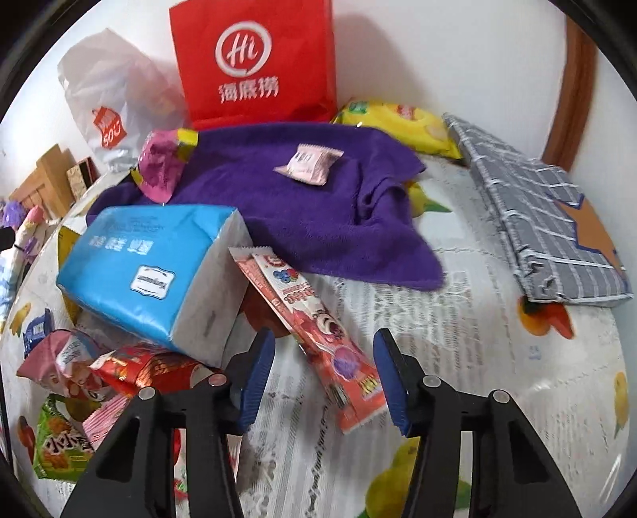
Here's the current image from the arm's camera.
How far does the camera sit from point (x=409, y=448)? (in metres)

0.100 metres

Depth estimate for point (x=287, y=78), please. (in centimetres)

23.9 centimetres

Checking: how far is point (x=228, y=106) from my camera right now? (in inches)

11.0 inches

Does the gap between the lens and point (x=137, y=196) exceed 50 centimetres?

nope

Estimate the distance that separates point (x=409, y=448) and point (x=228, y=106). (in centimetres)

42.2 centimetres

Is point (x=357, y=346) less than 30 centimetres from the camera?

yep

